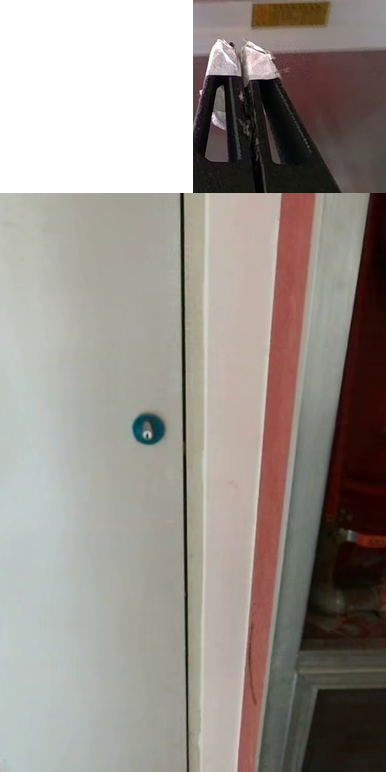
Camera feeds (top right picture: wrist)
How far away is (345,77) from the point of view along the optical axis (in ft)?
1.707

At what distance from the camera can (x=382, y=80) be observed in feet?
1.763

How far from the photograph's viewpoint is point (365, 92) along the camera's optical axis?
54.7 centimetres

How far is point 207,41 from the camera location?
1.412 ft

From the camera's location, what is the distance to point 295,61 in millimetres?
482

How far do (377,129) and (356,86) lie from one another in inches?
4.21

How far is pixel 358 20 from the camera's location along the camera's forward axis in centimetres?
45.8

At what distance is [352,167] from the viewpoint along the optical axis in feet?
2.194

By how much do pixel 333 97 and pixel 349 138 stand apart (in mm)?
104

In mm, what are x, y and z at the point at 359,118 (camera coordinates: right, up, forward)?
(103, -33, 584)

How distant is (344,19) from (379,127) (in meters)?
0.222

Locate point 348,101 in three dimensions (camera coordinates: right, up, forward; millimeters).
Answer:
(83, -6, 553)

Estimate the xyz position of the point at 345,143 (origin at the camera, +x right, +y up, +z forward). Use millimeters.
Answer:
(87, -76, 619)

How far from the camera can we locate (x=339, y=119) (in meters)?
0.576

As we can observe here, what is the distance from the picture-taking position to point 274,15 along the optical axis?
426mm
